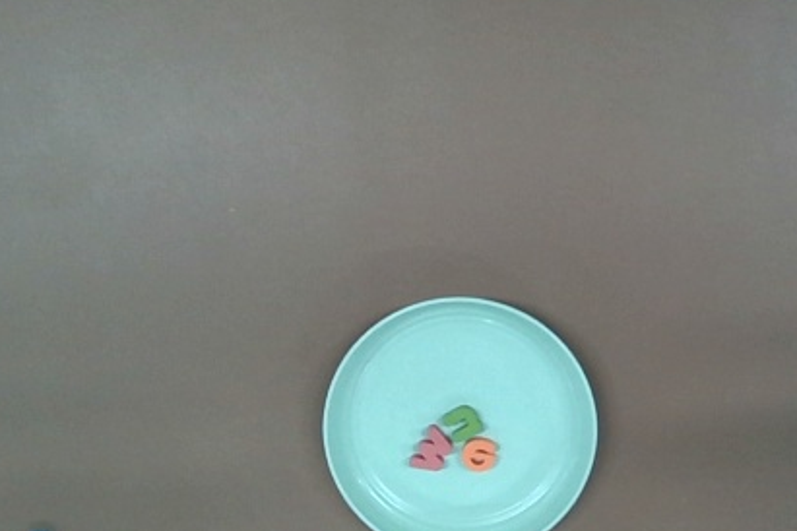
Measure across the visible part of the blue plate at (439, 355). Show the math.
Real size ≈ 19.6 cm
Edges: (324, 429), (596, 429)
Apparent size = 596 - 324 = 272 px
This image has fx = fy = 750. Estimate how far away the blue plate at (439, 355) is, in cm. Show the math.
Distance = focal length * real size / apparent size = 750 * 19.6 / 272 = 54.0 cm
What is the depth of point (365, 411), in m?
0.56
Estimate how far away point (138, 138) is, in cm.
53.5
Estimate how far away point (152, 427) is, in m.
0.57
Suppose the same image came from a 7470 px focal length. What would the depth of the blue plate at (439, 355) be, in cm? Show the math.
Distance = focal length * real size / apparent size = 7470 * 19.6 / 272 = 538.3 cm
